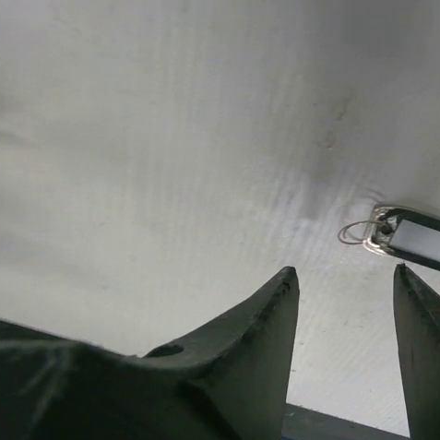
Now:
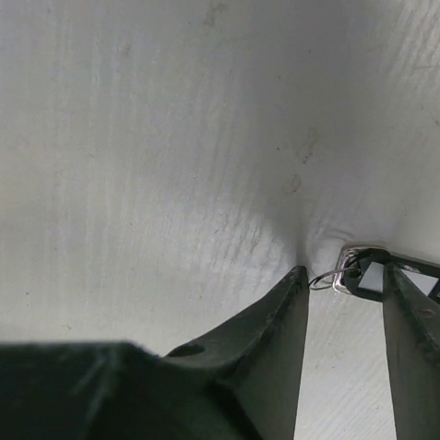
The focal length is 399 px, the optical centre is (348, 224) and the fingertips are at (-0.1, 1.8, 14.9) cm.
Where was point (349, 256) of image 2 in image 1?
[381, 215]
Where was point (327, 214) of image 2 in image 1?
[360, 172]
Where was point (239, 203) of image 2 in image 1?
[278, 155]
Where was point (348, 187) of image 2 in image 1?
[380, 146]
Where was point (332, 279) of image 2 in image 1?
[363, 236]
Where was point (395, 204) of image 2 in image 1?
[426, 166]
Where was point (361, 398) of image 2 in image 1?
[388, 360]
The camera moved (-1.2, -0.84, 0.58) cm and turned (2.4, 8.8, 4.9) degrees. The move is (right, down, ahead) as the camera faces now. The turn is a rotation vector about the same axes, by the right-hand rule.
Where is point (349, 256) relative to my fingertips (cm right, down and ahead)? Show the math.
Match in image 1: (381, 215)
Lens distortion: small
Without the rotation = (381, 215) rotated by (-2.4, -8.8, -4.9) degrees = (319, 232)
Shift in x = 319 - 349 = -30 px
Pixels from centre = 319 - 348 = -29 px
Depth = (focal length * move right - pixels from centre * move ahead) / shift = (399 * (-1.2) - (-29) * 0.58) / (-30) = (-478.8 - (-16.82)) / (-30) = -461.98 / (-30) = 15.4 cm
Right of the camera = (x - centre x) * depth / focal length = (349 - 348) * 15.4 / 399 = 0.0 cm
Down from the camera = (y - centre y) * depth / focal length = (256 - 224) * 15.4 / 399 = 1.2 cm
From the fingertips = (right, down, depth) - fingertips = (0.0, 1.2, 15.4) - (-0.1, 1.8, 14.9) = (0.1, -0.6, 0.5) cm
Between the fingers? maybe
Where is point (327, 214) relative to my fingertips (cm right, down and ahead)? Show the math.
Match in image 1: (360, 172)
Lens distortion: small
Without the rotation = (360, 172) rotated by (-2.4, -8.8, -4.9) degrees = (295, 190)
Shift in x = 295 - 327 = -32 px
Pixels from centre = 295 - 348 = -53 px
Depth = (focal length * move right - pixels from centre * move ahead) / shift = (399 * (-1.2) - (-53) * 0.58) / (-32) = (-478.8 - (-30.74)) / (-32) = -448.06 / (-32) = 14.0 cm
Right of the camera = (x - centre x) * depth / focal length = (327 - 348) * 14.0 / 399 = -0.7 cm
Down from the camera = (y - centre y) * depth / focal length = (214 - 224) * 14.0 / 399 = -0.4 cm
From the fingertips = (right, down, depth) - fingertips = (-0.7, -0.4, 14.0) - (-0.1, 1.8, 14.9) = (-0.6, -2.2, -0.9) cm
Between the fingers? no
